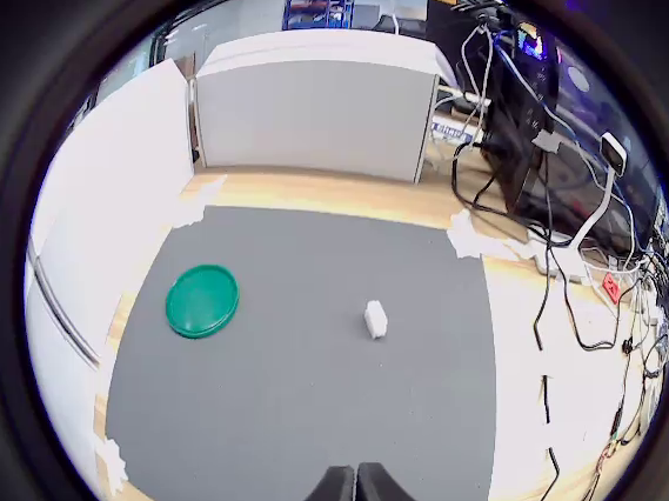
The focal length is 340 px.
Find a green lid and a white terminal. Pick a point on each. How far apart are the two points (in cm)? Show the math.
Green lid: pixel (202, 298), depth ≈ 30.7 cm
White terminal: pixel (375, 316), depth ≈ 28.9 cm
Gap in the image plane ≈ 17.2 cm
Depth gap = 30.7 − 28.9 = 1.8 cm
Total distance = √(gap in the image plane² + depth gap²) = √(17.2² + 1.8²) = 17.3 cm
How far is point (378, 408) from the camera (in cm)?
25.8
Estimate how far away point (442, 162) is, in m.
0.493
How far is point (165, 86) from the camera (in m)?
0.254
